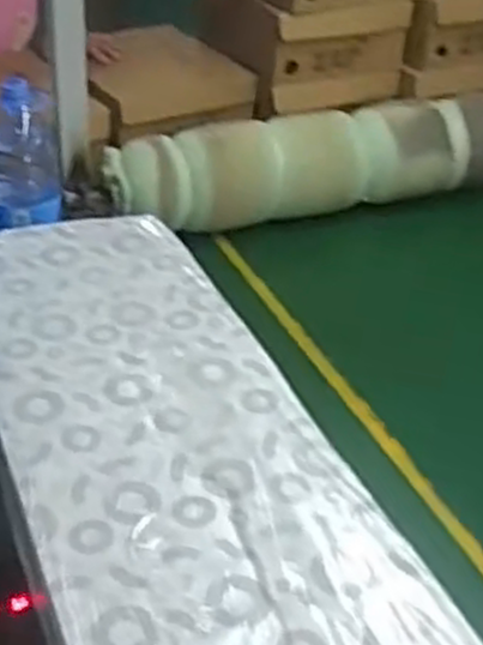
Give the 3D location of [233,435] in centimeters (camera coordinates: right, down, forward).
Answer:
(-0.8, 10.2, 84.5)

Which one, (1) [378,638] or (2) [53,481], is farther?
(2) [53,481]

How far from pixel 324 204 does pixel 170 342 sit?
52.4 cm

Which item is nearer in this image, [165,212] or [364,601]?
[364,601]

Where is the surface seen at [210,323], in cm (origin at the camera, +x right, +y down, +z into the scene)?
(-3.4, 0.1, 98.5)

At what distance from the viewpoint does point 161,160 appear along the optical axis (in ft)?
4.126

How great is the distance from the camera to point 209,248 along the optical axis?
1.333 metres

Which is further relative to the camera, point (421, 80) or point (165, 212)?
point (421, 80)

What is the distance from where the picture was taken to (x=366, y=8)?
56.04 inches

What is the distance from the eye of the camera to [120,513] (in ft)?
2.503

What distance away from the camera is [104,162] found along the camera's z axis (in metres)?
1.270

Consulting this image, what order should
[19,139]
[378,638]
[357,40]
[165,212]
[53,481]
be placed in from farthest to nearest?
1. [357,40]
2. [165,212]
3. [19,139]
4. [53,481]
5. [378,638]

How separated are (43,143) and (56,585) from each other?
2.026ft

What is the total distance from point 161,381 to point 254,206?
1.603 ft

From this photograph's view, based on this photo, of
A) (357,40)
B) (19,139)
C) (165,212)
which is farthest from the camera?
(357,40)

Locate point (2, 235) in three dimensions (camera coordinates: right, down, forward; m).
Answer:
(-0.293, -0.107, 1.117)

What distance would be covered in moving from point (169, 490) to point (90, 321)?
253mm

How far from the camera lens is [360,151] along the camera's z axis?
1375 mm

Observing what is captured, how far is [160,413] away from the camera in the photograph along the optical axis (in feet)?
2.842

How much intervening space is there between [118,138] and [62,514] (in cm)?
74.1

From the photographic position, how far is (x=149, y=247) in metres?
1.105

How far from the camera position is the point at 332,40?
4.671 ft

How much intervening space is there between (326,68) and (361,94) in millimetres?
84
